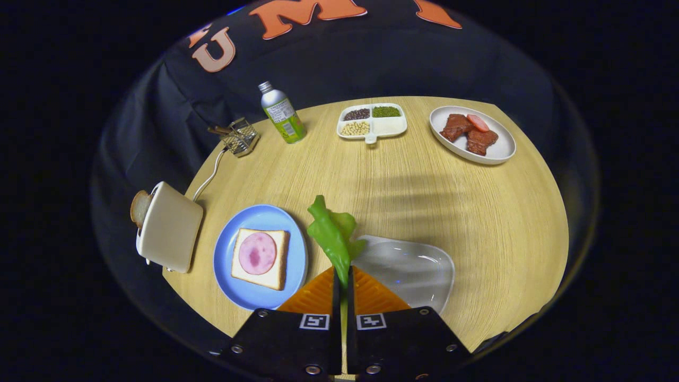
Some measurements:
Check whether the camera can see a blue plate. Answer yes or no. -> Yes
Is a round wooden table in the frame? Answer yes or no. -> Yes
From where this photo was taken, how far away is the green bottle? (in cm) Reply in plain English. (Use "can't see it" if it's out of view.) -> That's 33cm.
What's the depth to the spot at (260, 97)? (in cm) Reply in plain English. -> I'd estimate 61cm.
